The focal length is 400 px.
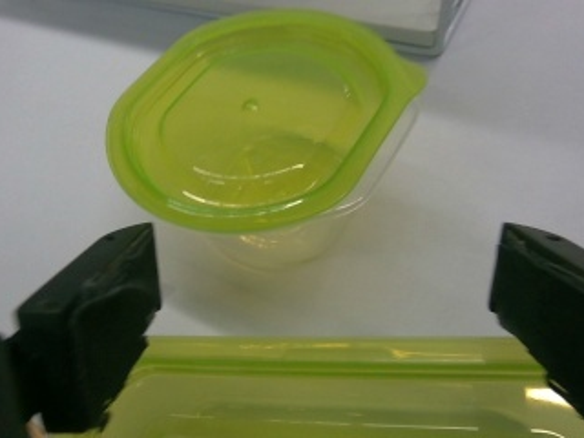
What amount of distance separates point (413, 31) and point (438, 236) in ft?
0.385

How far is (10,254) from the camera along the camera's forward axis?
8.07 inches

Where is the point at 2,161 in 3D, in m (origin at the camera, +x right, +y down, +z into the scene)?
(-0.179, -0.036, 0.243)

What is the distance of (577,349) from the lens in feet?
0.224

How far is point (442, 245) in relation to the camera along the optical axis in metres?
0.167

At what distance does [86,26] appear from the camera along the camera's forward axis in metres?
0.303

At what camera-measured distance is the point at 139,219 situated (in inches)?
7.96

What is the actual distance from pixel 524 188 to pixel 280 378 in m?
0.132

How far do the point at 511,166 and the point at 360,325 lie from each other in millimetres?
101

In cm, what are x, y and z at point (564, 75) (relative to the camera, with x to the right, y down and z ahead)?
(13.8, -7.3, 20.0)

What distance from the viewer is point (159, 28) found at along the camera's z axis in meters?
0.283

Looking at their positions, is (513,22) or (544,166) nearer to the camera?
(544,166)

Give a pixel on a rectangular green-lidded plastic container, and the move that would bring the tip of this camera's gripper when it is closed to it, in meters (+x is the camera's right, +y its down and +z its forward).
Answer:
[342,391], offset (0.009, 0.052, 0.022)

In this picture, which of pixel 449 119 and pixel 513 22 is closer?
pixel 449 119

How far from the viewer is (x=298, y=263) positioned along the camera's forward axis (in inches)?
6.85

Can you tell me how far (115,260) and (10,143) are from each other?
9.27 inches

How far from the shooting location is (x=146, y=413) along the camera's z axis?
142 millimetres

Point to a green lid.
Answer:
(263, 117)
